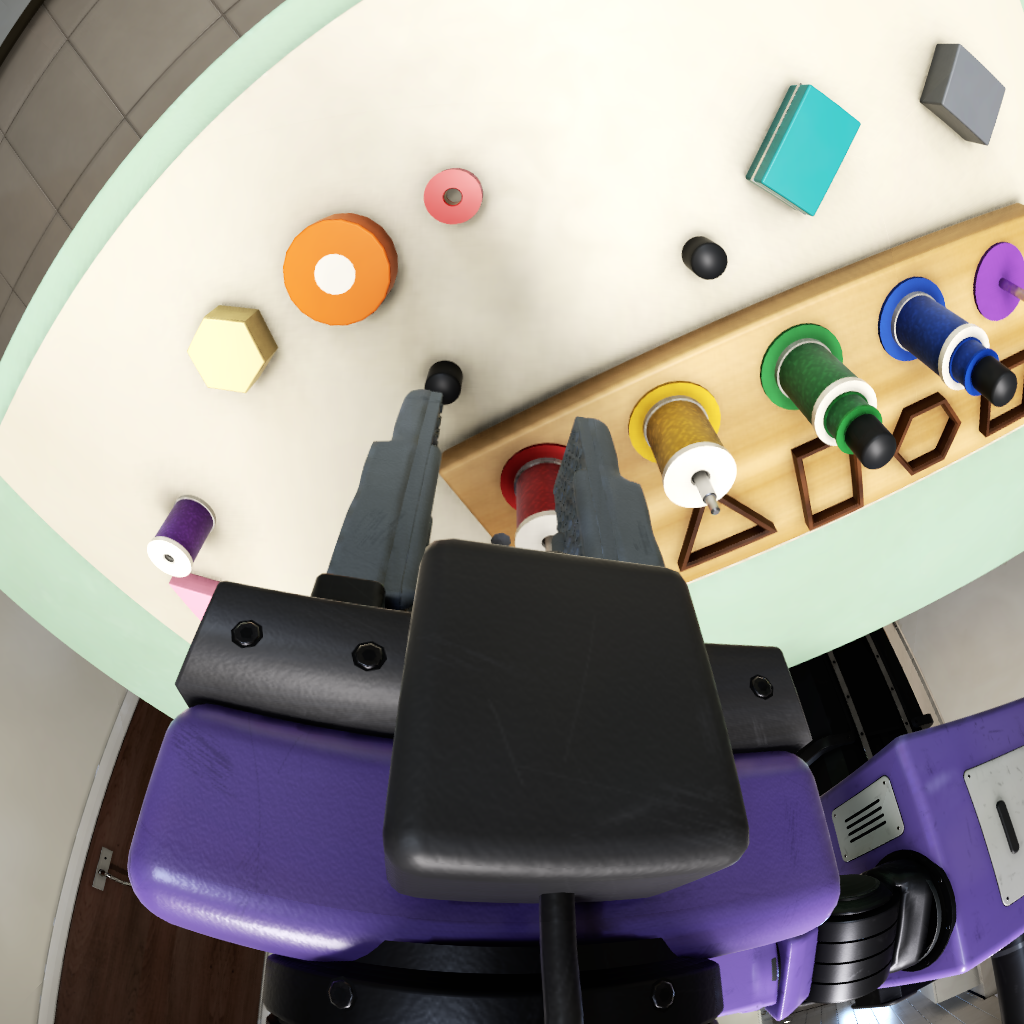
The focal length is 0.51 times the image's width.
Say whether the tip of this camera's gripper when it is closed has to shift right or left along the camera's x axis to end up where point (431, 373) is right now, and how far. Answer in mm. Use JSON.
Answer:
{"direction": "left", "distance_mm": 34}

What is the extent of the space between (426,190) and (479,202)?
0.071 feet

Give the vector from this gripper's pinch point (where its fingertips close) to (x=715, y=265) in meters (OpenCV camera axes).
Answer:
(0.088, -0.082, 0.034)

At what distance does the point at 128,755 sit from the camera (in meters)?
1.320

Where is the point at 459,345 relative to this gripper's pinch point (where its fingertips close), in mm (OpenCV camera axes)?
(-21, -56, 77)

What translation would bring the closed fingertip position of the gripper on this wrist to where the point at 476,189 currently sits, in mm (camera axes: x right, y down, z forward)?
(-11, -104, 20)

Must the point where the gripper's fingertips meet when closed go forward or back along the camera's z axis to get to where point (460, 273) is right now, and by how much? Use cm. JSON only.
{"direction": "forward", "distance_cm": 5.4}

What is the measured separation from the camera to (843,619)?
0.406m

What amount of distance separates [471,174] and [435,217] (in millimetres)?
24

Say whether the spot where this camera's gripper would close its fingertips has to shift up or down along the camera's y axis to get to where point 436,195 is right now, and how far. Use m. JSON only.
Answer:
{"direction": "up", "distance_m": 0.103}

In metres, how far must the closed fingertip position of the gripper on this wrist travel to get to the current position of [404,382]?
0.110

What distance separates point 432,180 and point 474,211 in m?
0.021

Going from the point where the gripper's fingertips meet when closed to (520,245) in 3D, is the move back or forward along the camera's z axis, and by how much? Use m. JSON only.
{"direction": "forward", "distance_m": 0.046}

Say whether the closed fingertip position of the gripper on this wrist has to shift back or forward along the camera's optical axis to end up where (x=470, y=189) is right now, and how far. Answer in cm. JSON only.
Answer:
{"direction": "forward", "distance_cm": 2.0}

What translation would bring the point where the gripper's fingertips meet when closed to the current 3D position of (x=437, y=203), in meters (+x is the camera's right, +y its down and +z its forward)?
(-0.026, -0.100, 0.023)

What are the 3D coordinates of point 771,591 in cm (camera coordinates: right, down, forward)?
(20.4, 6.3, 37.4)

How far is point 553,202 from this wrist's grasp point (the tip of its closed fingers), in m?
0.114

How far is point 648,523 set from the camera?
0.118 metres

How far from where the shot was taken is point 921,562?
36.0 centimetres

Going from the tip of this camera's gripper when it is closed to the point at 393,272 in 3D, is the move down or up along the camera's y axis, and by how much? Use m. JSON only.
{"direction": "up", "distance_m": 0.079}
